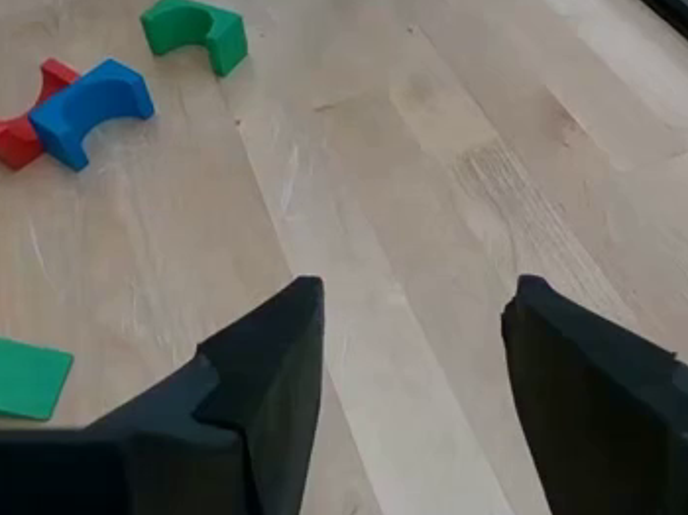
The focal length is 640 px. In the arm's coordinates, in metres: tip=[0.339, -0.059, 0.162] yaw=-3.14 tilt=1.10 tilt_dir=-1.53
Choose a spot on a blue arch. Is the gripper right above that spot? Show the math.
Blue arch: at (97, 111)
Going straight down, the gripper lands: below the picture
Error right in the picture ≈ -0.177 m
Error up in the picture ≈ 0.221 m
Picture right, in the arm's axes = (cos(yaw), sin(yaw)) = (cos(-3.14), sin(-3.14)) = (-1.000, -0.002)
Picture up, in the arm's axes = (-sin(yaw), cos(yaw)) = (0.002, -1.000)
Move = error right * picture right + error up * picture up = -0.177 * (-1.000, -0.002) + 0.221 * (0.002, -1.000) = (0.177, -0.221) m
Target = tip + move = (0.339, -0.059) + (0.177, -0.221) = (0.516, -0.280) m
Distance to move = sqrt(0.177^2 + (-0.221)^2) = 0.283 m
Lined up (within 0.02 m)? 0.283 >= 0.02, so no
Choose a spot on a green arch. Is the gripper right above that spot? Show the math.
Green arch: at (197, 28)
Going straight down, the gripper lands: below the picture
Error right in the picture ≈ -0.131 m
Error up in the picture ≈ 0.297 m
Picture right, in the arm's axes = (cos(yaw), sin(yaw)) = (cos(-3.14), sin(-3.14)) = (-1.000, -0.002)
Picture up, in the arm's axes = (-sin(yaw), cos(yaw)) = (0.002, -1.000)
Move = error right * picture right + error up * picture up = -0.131 * (-1.000, -0.002) + 0.297 * (0.002, -1.000) = (0.132, -0.297) m
Target = tip + move = (0.339, -0.059) + (0.132, -0.297) = (0.471, -0.356) m
Distance to move = sqrt(0.132^2 + (-0.297)^2) = 0.325 m
Lined up (within 0.02 m)? 0.325 >= 0.02, so no
